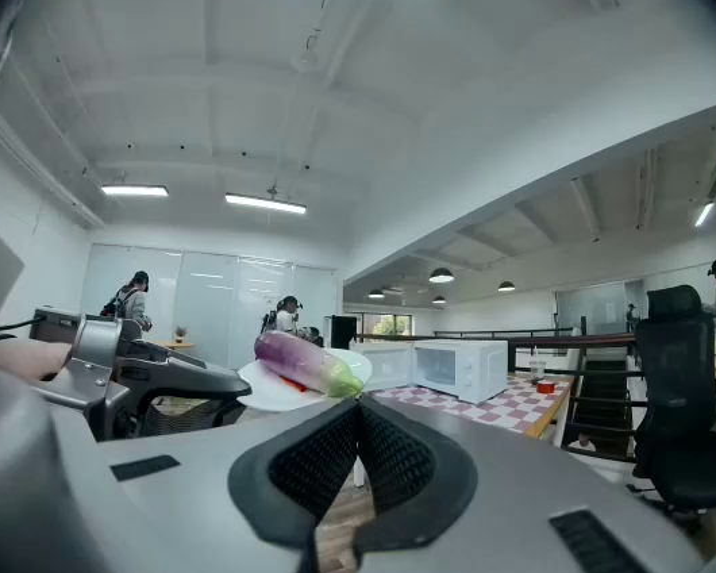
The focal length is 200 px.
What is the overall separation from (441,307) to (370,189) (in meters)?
4.784

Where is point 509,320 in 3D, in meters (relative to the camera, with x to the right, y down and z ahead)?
(4.313, 0.948, 4.944)

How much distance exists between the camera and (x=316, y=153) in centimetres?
287.7

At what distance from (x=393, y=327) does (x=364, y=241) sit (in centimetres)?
344.2

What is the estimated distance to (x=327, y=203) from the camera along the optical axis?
4.029m

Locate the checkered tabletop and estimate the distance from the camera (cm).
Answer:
(526, 395), 66.7 cm

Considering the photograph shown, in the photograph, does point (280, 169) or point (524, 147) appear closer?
point (524, 147)

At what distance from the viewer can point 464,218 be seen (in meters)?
1.896

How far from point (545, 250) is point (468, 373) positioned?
6.078m

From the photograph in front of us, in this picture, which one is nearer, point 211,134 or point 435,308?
point 211,134

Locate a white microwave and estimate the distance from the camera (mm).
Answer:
(465, 365), 766 mm

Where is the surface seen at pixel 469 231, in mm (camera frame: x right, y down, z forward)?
(2709, -1354, 4543)

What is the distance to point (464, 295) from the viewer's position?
626.9cm

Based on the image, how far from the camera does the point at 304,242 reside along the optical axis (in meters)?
4.231

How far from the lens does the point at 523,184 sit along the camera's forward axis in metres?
1.307

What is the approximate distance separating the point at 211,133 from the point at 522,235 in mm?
6784

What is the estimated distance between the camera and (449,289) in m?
6.753

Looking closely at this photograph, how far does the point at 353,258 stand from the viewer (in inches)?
165.72

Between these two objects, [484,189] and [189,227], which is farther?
[189,227]
